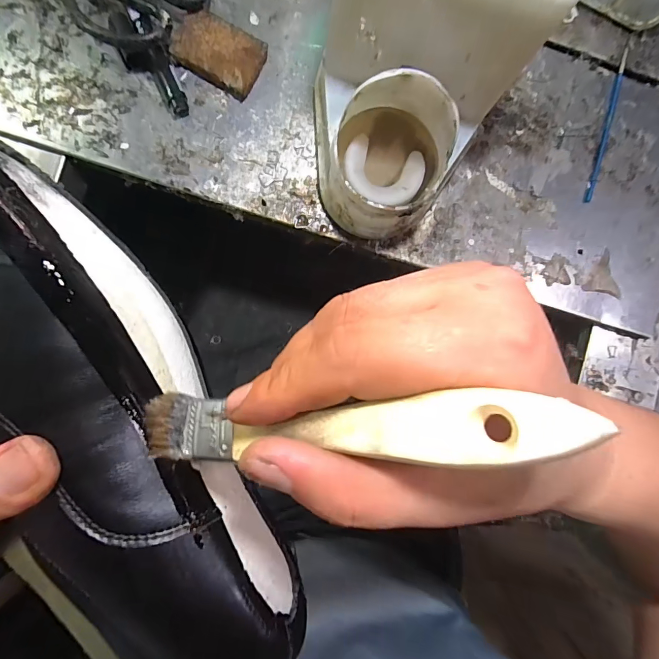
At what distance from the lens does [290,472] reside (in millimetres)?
107

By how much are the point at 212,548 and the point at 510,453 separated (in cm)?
12.7

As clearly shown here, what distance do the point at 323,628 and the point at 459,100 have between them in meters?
0.395

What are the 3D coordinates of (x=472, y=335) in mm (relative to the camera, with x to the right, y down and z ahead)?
(36, 1, 97)

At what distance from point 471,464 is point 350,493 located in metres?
0.036

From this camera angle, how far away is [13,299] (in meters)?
0.142

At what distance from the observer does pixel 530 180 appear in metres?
0.359

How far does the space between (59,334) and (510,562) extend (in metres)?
0.977

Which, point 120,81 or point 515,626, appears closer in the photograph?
point 120,81

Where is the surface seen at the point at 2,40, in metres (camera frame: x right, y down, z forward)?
(-0.269, -0.238, 0.315)

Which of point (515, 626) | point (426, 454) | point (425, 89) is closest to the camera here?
point (426, 454)

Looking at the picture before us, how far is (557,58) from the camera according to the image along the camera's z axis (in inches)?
14.39

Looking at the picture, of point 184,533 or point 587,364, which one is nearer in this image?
point 184,533

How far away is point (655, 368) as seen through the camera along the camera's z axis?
0.376m

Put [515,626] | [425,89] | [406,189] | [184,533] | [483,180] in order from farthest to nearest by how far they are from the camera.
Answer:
[515,626] > [483,180] > [406,189] > [425,89] > [184,533]

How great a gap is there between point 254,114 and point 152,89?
3.42 inches

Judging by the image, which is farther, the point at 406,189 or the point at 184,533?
the point at 406,189

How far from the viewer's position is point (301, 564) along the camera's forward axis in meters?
0.324

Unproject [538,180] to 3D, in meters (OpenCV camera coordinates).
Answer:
(0.197, -0.140, 0.360)

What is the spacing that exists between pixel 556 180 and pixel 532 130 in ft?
0.171

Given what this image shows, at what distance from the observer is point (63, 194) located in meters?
0.189

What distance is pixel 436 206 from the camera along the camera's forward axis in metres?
0.349

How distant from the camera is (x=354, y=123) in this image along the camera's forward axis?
0.319 m
